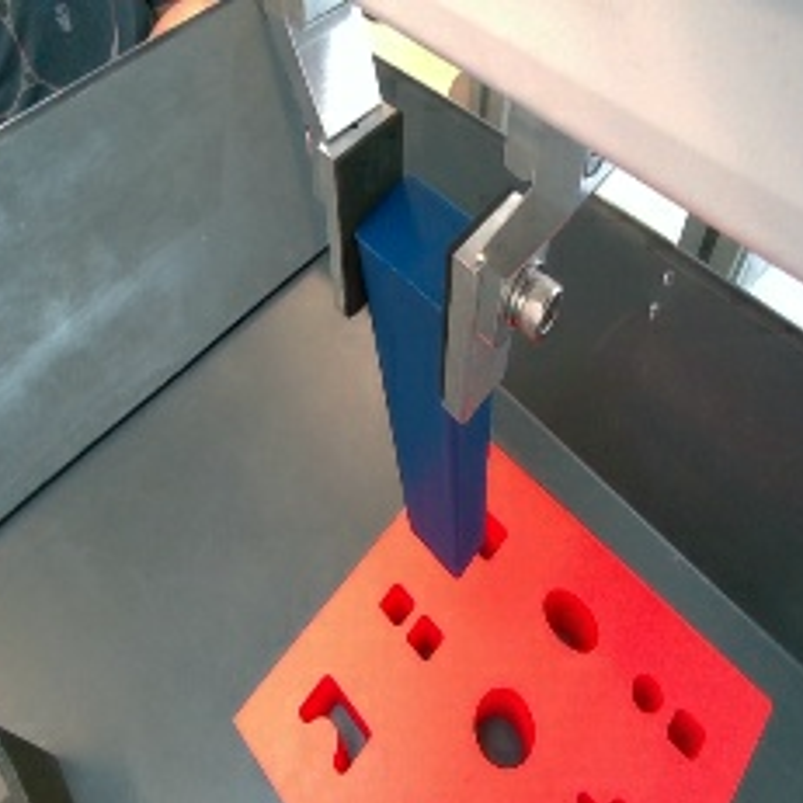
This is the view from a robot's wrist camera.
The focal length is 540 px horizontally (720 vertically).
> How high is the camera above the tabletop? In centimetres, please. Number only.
38.5
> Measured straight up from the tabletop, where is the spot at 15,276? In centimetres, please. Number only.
8.7
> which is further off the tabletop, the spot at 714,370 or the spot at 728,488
spot at 714,370
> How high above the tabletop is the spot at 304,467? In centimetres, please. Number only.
0.0
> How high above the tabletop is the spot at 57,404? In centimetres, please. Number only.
2.8
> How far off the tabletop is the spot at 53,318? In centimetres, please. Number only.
6.2
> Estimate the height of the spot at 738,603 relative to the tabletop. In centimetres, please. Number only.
0.0
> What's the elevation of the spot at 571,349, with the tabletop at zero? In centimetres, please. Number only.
6.0
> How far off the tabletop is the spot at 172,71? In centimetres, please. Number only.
12.5
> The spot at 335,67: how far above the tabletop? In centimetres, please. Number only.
32.4
